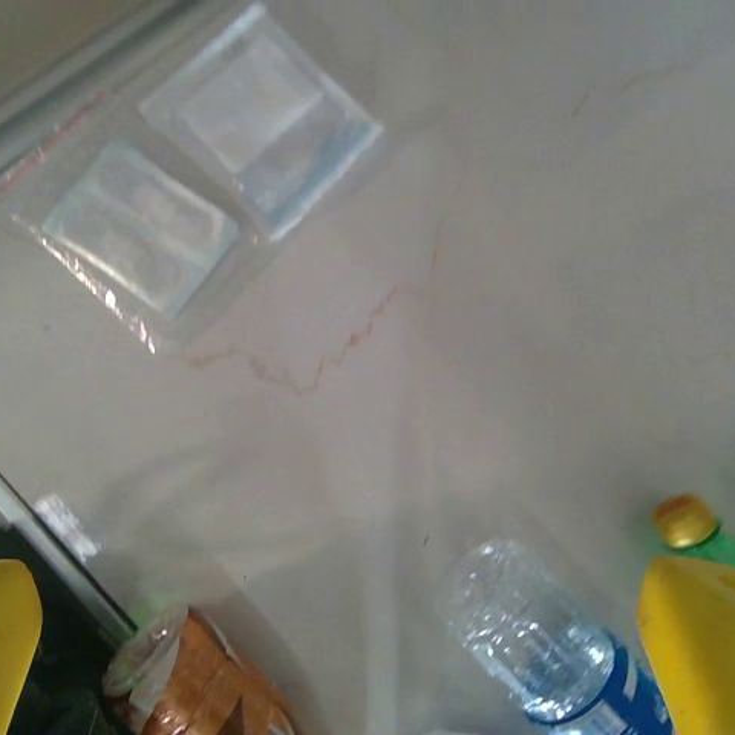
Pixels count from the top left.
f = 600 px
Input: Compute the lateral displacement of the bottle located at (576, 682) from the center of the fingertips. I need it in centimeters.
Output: That's 12.4 centimetres to the right.
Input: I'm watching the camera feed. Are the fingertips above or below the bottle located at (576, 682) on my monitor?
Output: The fingertips appear above the bottle located at (576, 682) in the image.
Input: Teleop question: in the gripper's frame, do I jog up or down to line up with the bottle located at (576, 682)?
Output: Shift down.
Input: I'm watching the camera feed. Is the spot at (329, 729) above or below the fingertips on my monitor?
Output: In the photo, the spot at (329, 729) is below the fingertips.
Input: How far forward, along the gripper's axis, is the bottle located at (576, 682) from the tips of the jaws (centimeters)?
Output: Roughly 13.5 centimetres.
